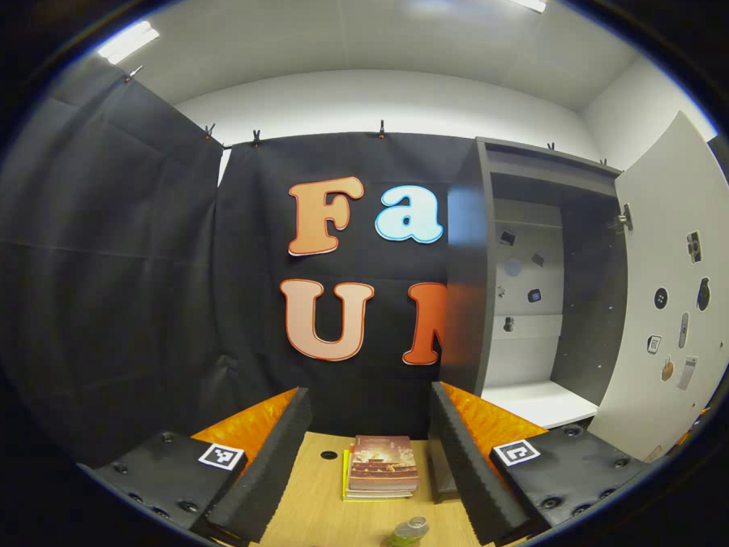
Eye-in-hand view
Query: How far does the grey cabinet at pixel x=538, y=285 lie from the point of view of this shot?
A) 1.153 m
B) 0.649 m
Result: B)
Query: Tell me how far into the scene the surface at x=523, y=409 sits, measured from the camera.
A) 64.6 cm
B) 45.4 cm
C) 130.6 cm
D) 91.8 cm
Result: B)
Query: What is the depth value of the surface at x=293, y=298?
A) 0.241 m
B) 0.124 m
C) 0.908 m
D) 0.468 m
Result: C)
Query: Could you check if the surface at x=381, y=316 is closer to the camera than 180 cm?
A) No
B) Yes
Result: B)
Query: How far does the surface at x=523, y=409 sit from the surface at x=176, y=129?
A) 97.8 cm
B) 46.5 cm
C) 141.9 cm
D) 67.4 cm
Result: C)
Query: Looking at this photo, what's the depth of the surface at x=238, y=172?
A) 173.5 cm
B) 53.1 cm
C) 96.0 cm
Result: C)
